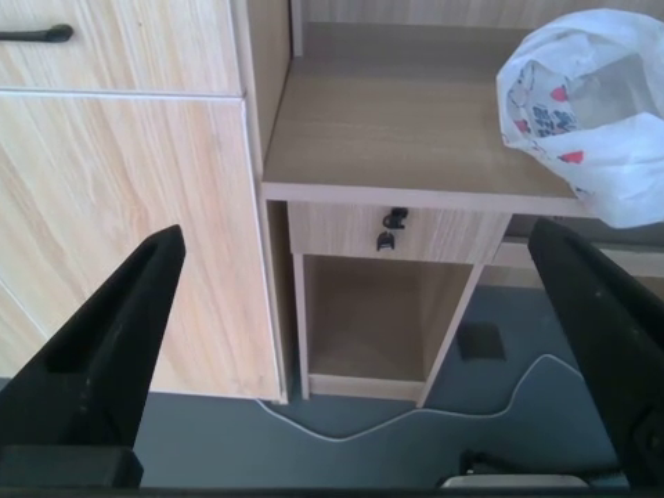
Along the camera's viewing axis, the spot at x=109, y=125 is 50.0 centimeters out.
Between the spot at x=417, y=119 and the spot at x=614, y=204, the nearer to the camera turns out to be the spot at x=614, y=204.
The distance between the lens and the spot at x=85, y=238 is 63.6 centimeters.
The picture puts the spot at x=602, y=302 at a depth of 10.3 centimeters.
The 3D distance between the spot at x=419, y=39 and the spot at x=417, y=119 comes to 24.5 centimeters.
